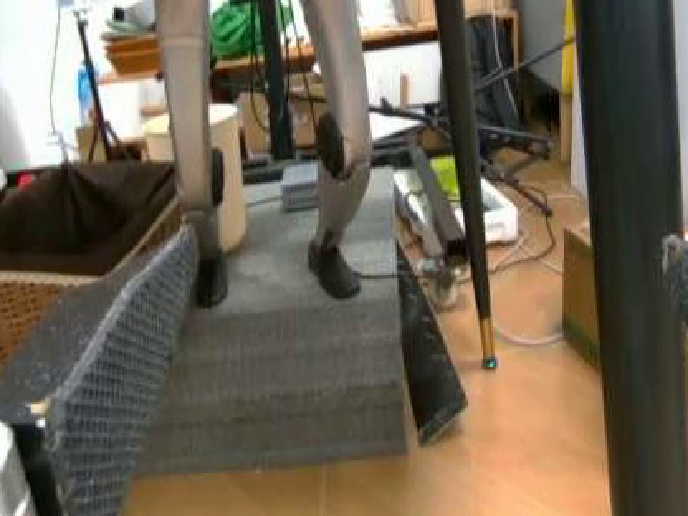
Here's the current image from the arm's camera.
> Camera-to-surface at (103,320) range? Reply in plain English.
It's 3.6 inches away.
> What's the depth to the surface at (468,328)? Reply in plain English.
Somewhere near 48.5 inches.
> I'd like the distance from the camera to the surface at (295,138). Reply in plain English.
Roughly 81.1 inches.
